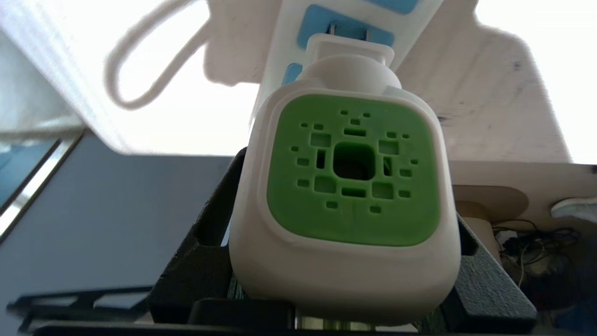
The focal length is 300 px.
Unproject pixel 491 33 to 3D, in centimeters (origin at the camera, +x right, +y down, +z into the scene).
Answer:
(9.0, -6.4, 14.0)

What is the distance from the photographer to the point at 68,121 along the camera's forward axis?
110.0cm

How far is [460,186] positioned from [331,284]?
1.18 m

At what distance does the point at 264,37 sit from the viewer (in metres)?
0.15

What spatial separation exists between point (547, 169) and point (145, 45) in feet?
3.90

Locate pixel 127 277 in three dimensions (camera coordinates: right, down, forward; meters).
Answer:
(-0.484, 0.305, 0.837)

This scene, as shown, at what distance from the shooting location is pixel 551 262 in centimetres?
122.7

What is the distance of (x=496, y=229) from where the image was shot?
125.8 centimetres

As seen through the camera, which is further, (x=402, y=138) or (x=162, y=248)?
(x=162, y=248)

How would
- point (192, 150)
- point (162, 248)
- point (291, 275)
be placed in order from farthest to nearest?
point (162, 248), point (192, 150), point (291, 275)

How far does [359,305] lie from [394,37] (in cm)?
11.8

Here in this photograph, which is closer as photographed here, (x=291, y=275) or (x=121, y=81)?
(x=291, y=275)

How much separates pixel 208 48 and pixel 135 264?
2.892ft

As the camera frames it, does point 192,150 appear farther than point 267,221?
Yes

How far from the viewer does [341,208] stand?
0.07 metres

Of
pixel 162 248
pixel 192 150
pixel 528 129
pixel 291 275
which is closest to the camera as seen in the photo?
pixel 291 275

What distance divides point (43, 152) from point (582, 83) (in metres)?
1.44

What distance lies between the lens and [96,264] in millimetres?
865

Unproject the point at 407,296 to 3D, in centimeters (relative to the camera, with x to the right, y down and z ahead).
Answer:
(2.3, 2.7, 6.4)

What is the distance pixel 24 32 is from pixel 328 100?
0.19 metres

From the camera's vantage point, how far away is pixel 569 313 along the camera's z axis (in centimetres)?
113.5

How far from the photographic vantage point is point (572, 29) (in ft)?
0.45

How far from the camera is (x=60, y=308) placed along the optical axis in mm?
392
